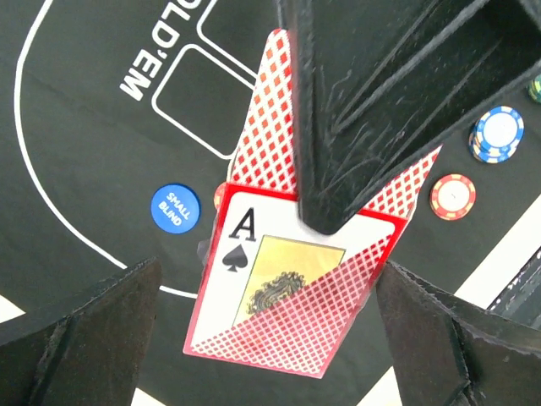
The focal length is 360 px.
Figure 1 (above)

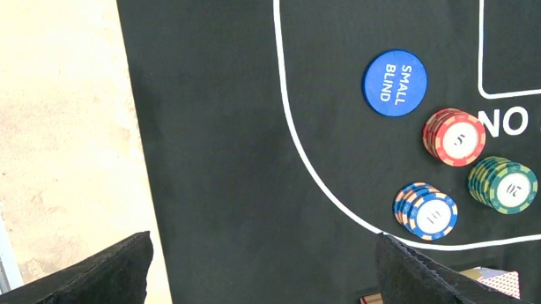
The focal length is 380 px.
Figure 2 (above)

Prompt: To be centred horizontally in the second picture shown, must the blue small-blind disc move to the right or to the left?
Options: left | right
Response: left

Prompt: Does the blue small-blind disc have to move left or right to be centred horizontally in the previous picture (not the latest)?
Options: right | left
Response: right

